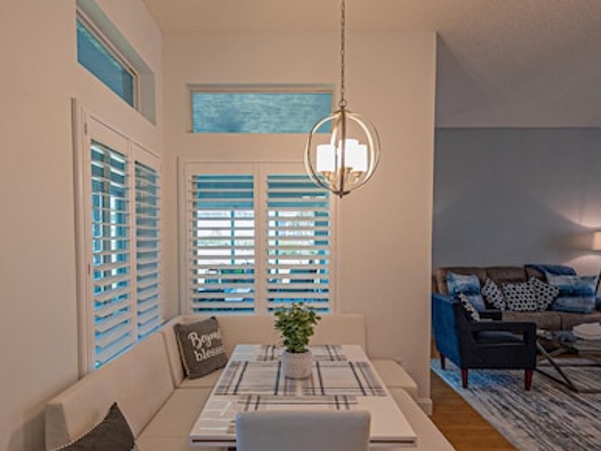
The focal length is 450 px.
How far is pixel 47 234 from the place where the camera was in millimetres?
1831

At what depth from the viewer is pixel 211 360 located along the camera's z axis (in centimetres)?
312

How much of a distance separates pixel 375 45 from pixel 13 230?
3007mm

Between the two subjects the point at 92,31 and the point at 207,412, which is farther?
the point at 92,31

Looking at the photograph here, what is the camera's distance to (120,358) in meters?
2.23

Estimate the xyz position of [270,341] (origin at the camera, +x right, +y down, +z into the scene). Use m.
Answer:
(-0.23, 0.90, 3.38)

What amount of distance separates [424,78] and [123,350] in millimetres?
3009

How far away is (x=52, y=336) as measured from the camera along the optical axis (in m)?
1.83

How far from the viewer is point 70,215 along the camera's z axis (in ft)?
6.69

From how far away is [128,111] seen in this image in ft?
9.40

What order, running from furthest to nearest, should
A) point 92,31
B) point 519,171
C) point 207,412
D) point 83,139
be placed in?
point 519,171 → point 92,31 → point 83,139 → point 207,412

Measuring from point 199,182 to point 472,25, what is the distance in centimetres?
247

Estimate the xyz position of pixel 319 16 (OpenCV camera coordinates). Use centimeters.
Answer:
(13, -154, 343)

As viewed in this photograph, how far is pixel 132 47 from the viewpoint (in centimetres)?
300

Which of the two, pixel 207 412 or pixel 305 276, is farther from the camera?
pixel 305 276

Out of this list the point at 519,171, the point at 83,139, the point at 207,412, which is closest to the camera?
the point at 207,412

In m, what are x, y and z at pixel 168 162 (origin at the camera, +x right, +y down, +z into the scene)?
(-1.10, -0.51, 3.70)

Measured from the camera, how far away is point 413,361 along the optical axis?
361 centimetres

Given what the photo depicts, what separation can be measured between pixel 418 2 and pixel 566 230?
492 centimetres

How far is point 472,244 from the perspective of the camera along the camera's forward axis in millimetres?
6680

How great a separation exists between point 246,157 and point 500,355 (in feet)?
9.54

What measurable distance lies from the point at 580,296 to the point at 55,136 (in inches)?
242

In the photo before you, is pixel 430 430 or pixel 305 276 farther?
pixel 305 276
